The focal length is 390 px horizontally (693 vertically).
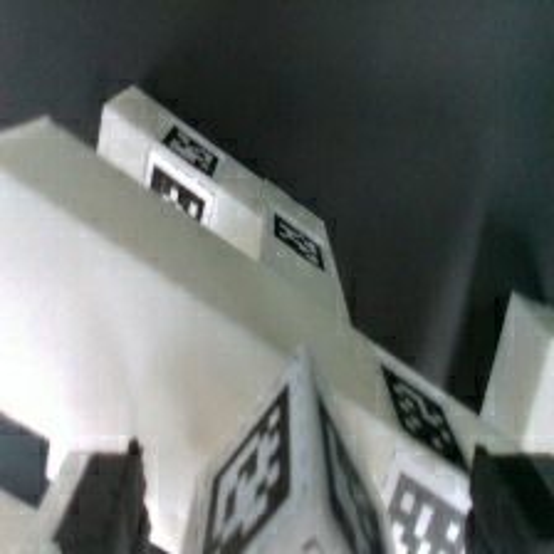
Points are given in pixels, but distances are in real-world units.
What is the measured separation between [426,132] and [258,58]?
0.078 m

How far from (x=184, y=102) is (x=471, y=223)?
0.136 metres

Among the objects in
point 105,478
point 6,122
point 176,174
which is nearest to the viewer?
point 105,478

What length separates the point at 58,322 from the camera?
0.272 feet

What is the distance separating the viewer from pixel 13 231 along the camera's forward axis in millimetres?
79

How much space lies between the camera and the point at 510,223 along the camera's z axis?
0.185m

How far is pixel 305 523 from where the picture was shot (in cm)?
5.4

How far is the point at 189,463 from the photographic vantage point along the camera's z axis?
0.294ft

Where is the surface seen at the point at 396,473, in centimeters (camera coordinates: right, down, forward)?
(2.7, 2.7, 9.2)

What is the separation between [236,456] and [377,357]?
4.2 cm

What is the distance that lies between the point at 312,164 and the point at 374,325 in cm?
5.5

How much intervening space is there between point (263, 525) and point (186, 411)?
3.3 centimetres

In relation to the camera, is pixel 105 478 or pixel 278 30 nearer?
pixel 105 478

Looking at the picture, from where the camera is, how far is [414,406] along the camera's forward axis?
3.76 inches

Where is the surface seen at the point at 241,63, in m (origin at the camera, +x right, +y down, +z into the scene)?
(-0.017, -0.051, 0.170)

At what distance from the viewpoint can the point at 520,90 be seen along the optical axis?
17.4 centimetres

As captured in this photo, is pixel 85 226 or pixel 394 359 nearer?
pixel 85 226

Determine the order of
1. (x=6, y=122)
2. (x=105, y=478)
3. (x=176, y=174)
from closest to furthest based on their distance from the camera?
(x=105, y=478) → (x=176, y=174) → (x=6, y=122)

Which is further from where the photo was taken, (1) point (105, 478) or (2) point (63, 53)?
(2) point (63, 53)

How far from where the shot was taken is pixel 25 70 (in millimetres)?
168

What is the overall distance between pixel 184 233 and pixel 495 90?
147 millimetres

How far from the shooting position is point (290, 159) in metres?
0.178

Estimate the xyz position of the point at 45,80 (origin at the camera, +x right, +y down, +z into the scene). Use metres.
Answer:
(-0.102, -0.047, 0.169)
